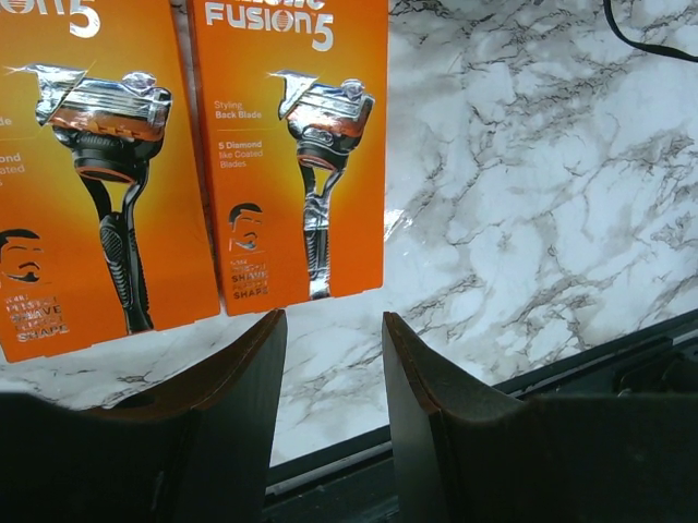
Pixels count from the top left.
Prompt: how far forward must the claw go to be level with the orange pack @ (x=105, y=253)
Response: Looks like 0.05 meters.

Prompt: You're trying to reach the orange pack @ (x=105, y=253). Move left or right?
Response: My answer: left.

